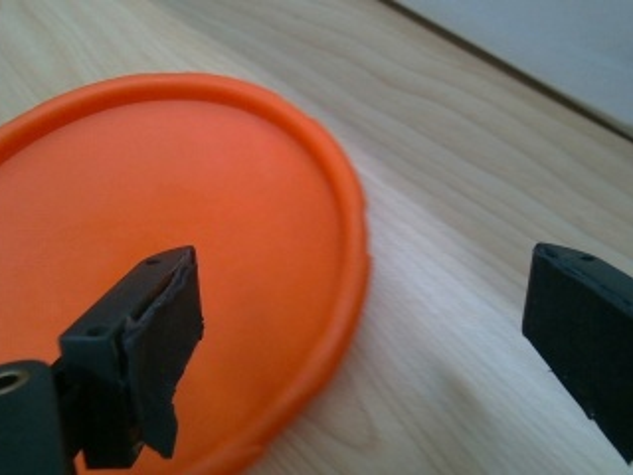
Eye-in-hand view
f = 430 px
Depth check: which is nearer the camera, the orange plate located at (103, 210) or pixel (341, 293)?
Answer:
pixel (341, 293)
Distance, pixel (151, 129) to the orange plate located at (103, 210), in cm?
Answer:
4.0cm
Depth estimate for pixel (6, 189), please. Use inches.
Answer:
6.6in
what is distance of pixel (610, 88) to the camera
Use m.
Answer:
0.152m
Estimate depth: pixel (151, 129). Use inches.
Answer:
7.0in
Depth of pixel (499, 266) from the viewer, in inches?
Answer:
5.5in
